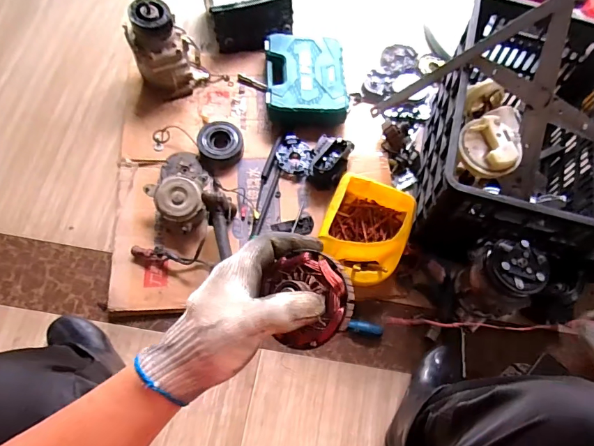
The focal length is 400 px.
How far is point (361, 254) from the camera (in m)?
0.832
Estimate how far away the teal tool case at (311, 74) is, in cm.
102.3
